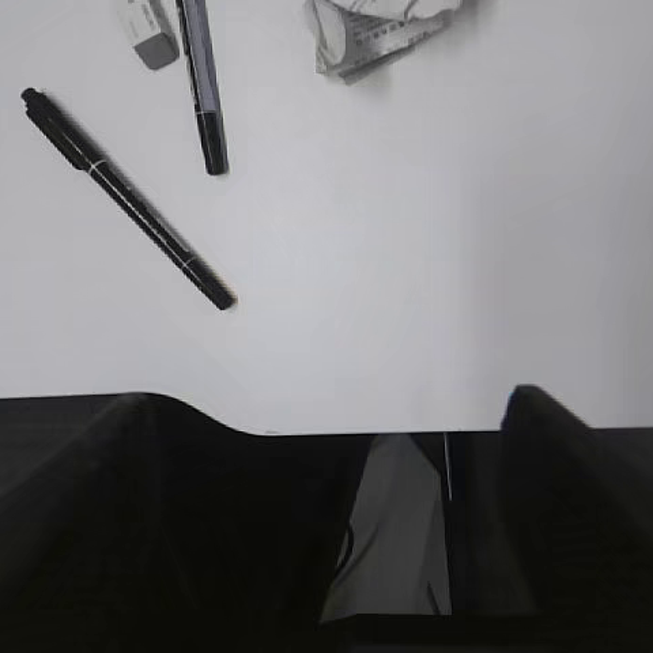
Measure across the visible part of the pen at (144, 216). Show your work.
True span ~ 13.6 cm
Opposite edges: (23, 94), (232, 304)
Span in pixels = sqrt((232 - 23)**2 + (304 - 94)**2) = 296 px
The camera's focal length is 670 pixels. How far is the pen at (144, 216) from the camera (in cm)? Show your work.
Distance = focal length * true span / span in pixels = 670 * 13.6 / 296 = 30.8 cm
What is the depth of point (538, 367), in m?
0.291
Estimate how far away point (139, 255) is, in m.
0.320
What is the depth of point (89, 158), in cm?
30.8
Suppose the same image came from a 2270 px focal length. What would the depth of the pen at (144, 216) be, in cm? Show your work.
Distance = focal length * true span / span in pixels = 2270 * 13.6 / 296 = 104.3 cm
